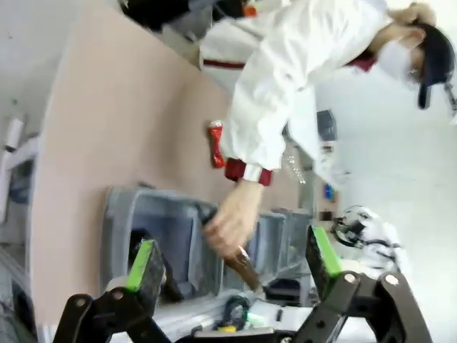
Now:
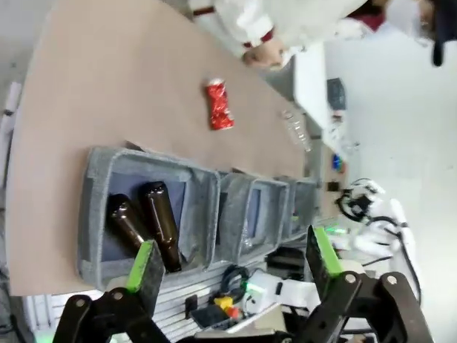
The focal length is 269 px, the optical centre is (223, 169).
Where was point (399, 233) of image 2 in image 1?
[392, 255]
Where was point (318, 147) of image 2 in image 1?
[311, 178]
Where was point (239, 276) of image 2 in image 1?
[241, 306]
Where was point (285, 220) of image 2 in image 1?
[284, 249]
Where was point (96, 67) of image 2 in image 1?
[112, 111]
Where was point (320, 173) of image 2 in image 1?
[313, 203]
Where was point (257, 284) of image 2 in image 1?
[257, 313]
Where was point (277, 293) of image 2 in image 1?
[277, 320]
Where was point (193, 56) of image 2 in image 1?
[196, 99]
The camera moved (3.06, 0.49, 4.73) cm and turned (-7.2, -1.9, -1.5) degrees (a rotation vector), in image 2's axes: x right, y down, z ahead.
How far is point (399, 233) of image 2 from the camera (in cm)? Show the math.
In image 1: (392, 255)
Lens distortion: too large to triangulate
Depth ~ 91.1 cm
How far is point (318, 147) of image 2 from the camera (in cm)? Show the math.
In image 1: (311, 178)
Lens distortion: too large to triangulate
Depth ~ 196.6 cm
